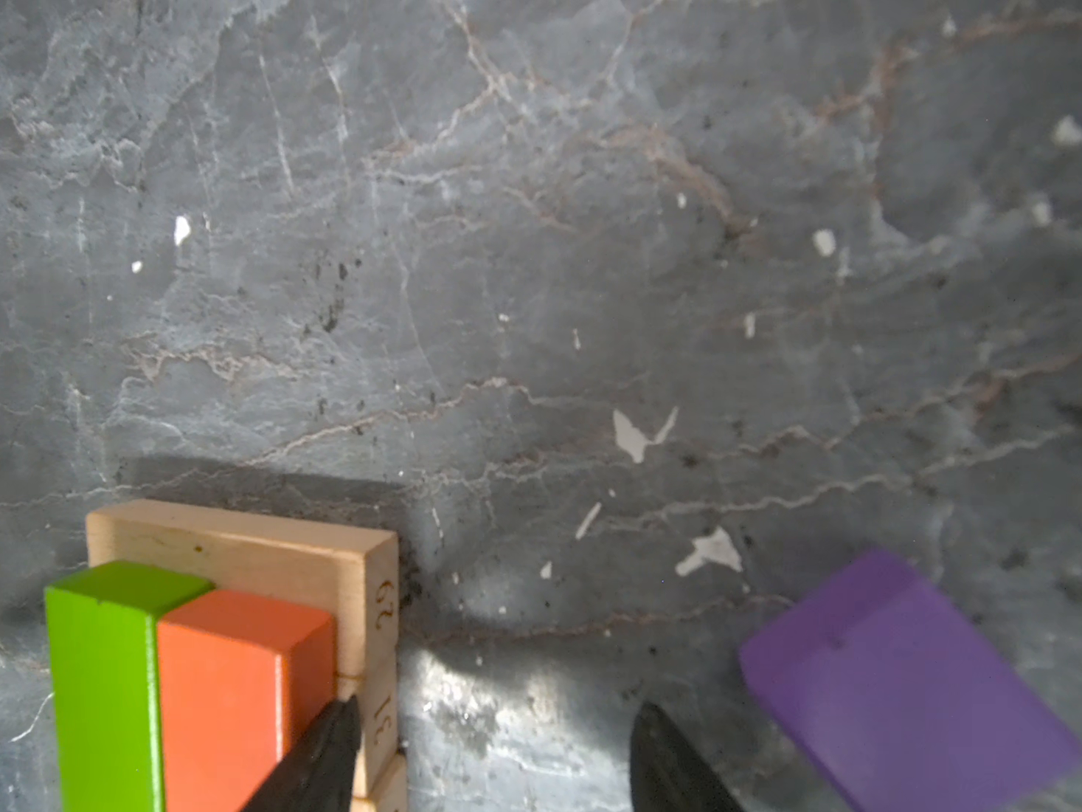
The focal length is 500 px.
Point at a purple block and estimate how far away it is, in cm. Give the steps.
Pixel: (885, 686)
Edges: (828, 778), (985, 639)
Size in pixels = sqrt((985 - 828)^2 + (778 - 639)^2) = 210 px
Real size: about 2.9 cm
Depth = focal length * real size / size in pixels = 500 * 2.9 / 210 = 6.9 cm
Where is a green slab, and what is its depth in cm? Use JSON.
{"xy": [108, 602], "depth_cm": 9.7}
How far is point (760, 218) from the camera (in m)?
0.082
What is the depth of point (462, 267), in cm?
9.8
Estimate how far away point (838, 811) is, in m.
0.089
